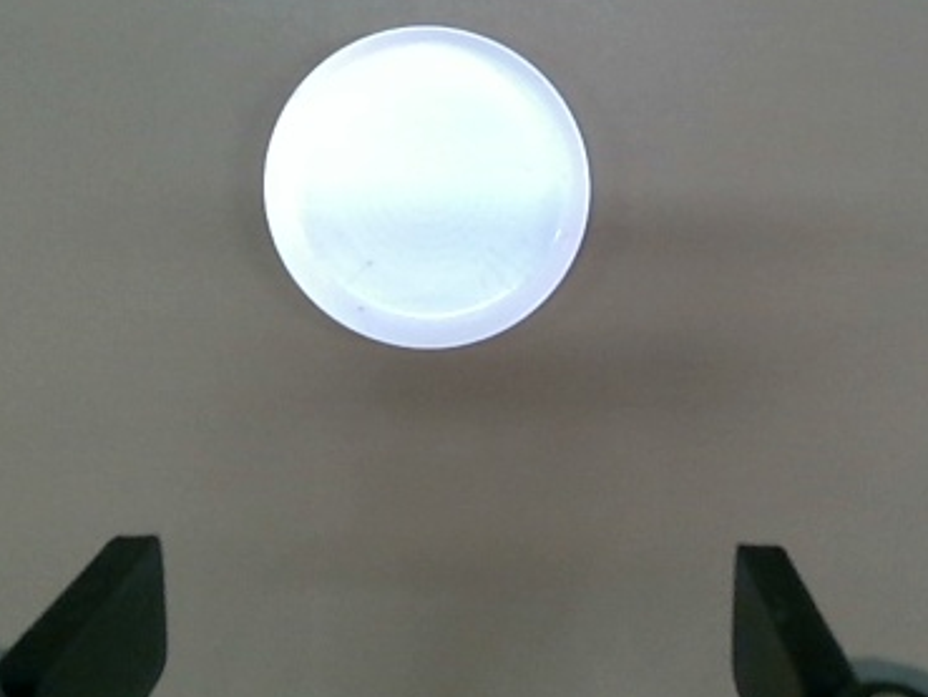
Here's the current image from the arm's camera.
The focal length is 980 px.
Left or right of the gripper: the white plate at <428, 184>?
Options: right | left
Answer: left
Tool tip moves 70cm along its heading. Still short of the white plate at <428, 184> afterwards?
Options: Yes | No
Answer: No
